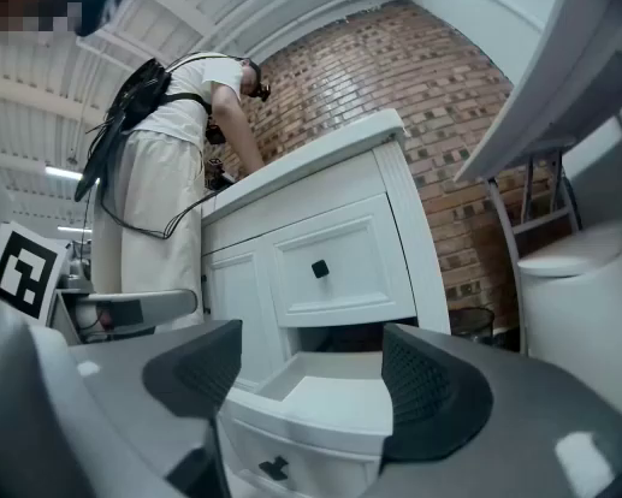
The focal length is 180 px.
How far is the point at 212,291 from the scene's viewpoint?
0.529 metres

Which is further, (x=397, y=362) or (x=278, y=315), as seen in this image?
(x=278, y=315)

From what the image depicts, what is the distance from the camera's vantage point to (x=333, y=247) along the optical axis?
1.143ft

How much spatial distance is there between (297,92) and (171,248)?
1.270m

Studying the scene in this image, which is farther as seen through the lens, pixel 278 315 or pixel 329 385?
pixel 278 315

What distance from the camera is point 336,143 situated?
309mm

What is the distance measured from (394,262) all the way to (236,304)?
41.3 cm

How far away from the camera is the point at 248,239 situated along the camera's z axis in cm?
46.1

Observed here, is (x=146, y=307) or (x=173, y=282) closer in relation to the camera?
(x=146, y=307)

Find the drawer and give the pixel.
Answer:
(318, 405)

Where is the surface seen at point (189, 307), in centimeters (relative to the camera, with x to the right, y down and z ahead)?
(-11.5, 5.7, 15.1)

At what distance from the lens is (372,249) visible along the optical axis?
1.025 ft

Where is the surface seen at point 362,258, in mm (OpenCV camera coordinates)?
(94, 17, 322)

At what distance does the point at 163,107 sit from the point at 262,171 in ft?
1.479

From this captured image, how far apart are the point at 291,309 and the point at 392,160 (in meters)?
0.363

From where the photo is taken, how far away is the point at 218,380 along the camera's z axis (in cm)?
6.5

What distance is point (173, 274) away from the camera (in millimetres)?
379

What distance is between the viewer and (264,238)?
426mm
